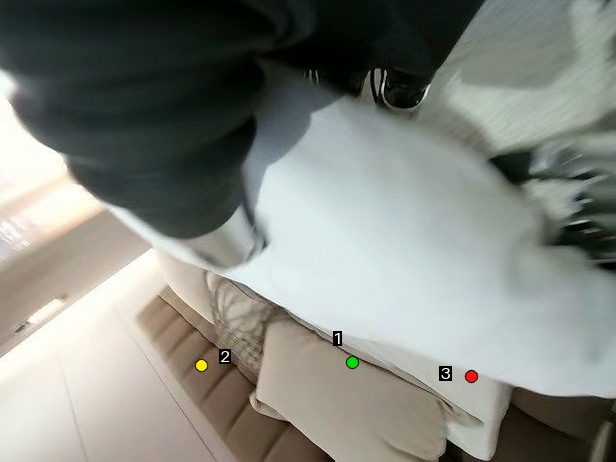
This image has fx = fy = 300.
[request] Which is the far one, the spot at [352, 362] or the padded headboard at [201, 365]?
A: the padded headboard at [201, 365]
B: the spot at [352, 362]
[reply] A: the padded headboard at [201, 365]
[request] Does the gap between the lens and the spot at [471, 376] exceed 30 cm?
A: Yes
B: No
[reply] A: Yes
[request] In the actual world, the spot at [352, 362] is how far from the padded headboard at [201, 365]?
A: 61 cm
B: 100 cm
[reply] B: 100 cm
